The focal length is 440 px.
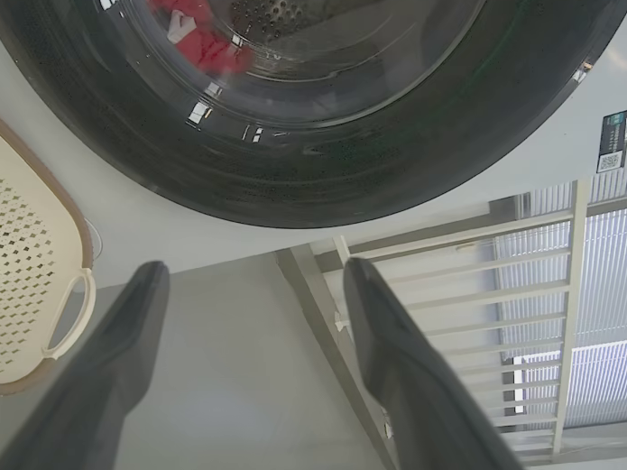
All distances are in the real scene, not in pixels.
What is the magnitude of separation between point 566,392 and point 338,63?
243.3 centimetres

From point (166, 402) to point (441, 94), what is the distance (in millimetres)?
694

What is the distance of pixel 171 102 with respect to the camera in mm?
369

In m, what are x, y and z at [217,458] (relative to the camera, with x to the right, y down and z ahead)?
(-0.194, 0.455, 0.910)

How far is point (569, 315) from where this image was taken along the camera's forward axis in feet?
6.19

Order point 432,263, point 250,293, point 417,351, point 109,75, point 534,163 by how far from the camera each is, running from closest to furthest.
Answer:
point 417,351 < point 109,75 < point 534,163 < point 250,293 < point 432,263

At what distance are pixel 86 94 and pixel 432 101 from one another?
0.29 m

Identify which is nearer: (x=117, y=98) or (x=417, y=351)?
(x=417, y=351)

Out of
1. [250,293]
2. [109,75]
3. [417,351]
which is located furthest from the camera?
[250,293]

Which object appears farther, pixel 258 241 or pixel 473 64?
pixel 258 241

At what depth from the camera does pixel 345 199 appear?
0.42 m

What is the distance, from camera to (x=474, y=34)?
13.40 inches

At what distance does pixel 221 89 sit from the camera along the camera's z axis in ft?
1.31

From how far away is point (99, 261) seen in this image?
0.54 metres

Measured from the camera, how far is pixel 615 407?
250.2 cm

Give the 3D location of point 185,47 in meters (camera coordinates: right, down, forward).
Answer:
(-0.115, -0.171, 0.379)

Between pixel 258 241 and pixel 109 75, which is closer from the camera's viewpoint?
pixel 109 75

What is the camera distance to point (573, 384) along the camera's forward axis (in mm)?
2360

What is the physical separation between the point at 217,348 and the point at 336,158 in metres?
0.73

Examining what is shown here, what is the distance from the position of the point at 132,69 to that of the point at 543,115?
0.33 meters

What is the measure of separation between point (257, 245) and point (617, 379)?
2449 millimetres

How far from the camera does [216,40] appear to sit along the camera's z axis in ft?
1.31

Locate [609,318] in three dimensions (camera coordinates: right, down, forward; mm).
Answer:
(1225, 345, 1998)
